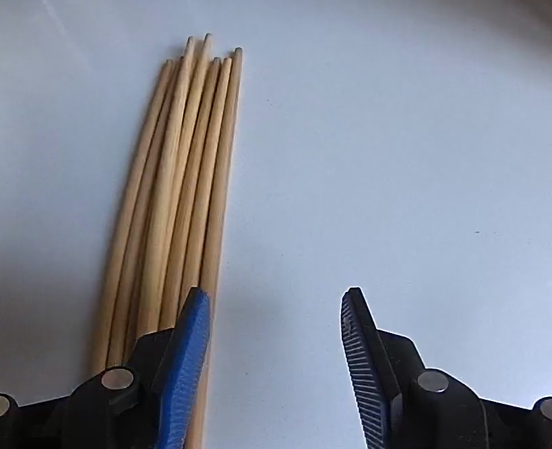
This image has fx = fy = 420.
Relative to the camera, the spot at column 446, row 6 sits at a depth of 0.223m.
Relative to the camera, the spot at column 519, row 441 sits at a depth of 0.066m.
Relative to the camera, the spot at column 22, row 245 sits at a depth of 0.181m.
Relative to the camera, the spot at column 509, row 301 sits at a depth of 0.151m.
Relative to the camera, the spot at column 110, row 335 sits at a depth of 0.155m.
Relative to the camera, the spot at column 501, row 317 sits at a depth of 0.149m.
